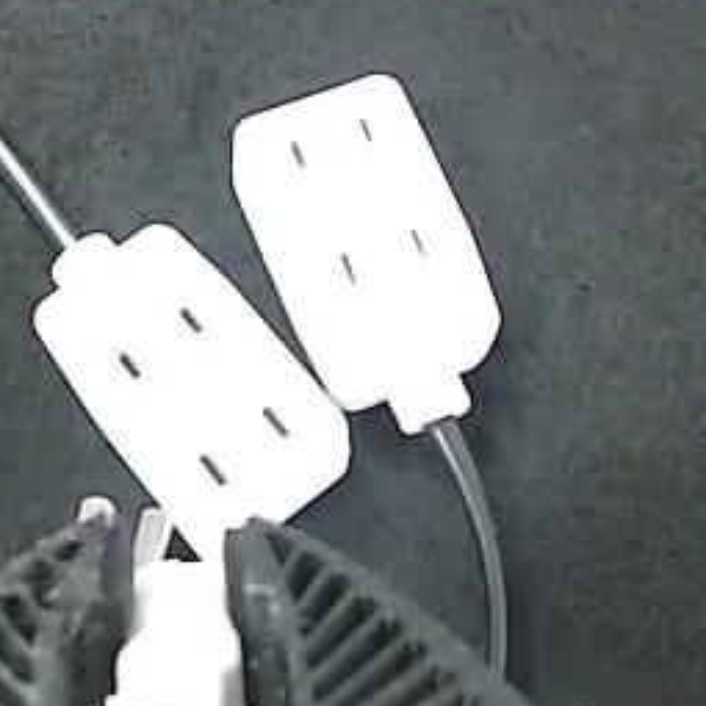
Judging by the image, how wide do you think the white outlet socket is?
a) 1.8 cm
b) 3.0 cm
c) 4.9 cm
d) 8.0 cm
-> b) 3.0 cm
